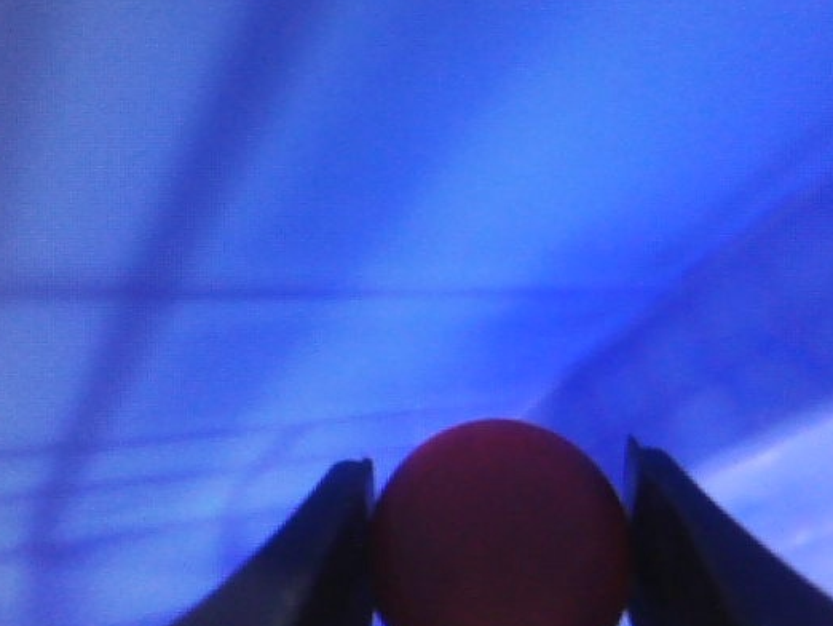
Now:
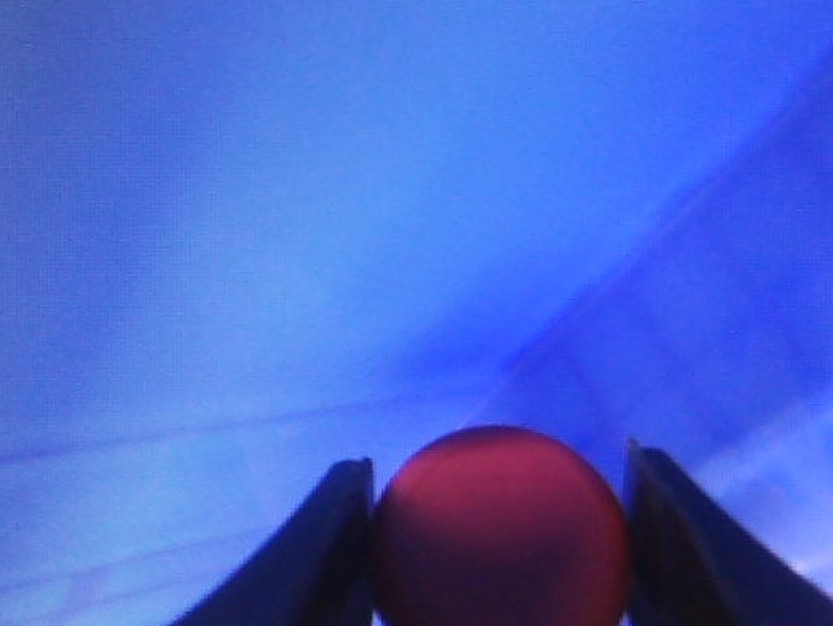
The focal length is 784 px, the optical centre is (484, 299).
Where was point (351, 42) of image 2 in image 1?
out of view
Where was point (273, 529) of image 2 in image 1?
[437, 413]
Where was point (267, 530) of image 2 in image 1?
[432, 414]
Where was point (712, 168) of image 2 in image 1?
out of view
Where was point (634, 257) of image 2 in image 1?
out of view
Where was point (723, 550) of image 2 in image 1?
on the gripper
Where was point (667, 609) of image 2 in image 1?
on the gripper
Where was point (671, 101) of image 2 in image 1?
out of view
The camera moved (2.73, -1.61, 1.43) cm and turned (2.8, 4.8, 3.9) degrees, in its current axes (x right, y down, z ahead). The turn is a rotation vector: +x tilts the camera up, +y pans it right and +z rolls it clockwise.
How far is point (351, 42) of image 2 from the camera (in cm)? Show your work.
Match in image 1: out of view, so can't triangulate
Depth ≈ 8.8 cm
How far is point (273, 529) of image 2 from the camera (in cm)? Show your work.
Match in image 1: (437, 413)
Lens distortion: small
Without the rotation = (437, 413) rotated by (-2.8, -4.8, -3.9) degrees = (379, 459)
Disparity in x = 379 - 273 = 106 px
Pixels from centre = 379 - 484 = -105 px
Depth = (focal length × move right - pixels from centre × move ahead) / disparity = (784 × 2.73 - (-105) × 1.43) / 106 = (2140.32 - (-150.15)) / 106 = 2290.47 / 106 = 21.6 cm
